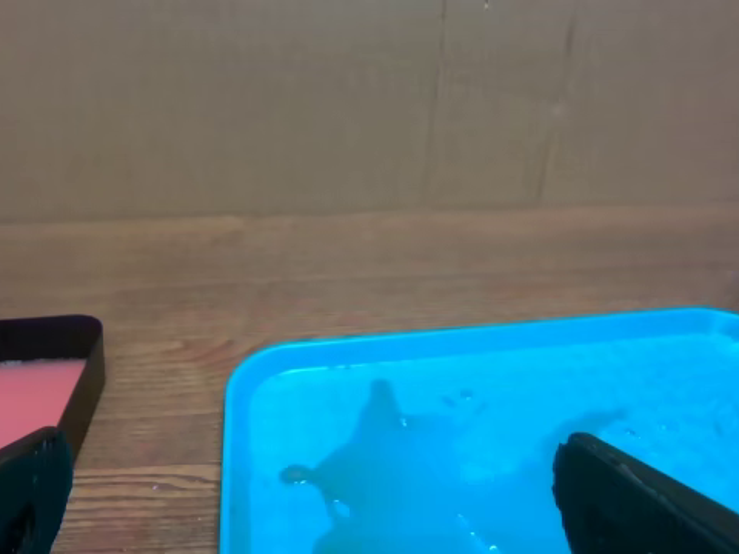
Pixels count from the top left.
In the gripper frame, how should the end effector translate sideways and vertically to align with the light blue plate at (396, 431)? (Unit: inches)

The alignment correction needed for the light blue plate at (396, 431) in the end effector's frame is 2.0 in to the right and 6.0 in down.

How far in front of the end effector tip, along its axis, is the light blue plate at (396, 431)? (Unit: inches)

In the pointing direction, the distance still to close between the jaws and the light blue plate at (396, 431) is 6.6 in.

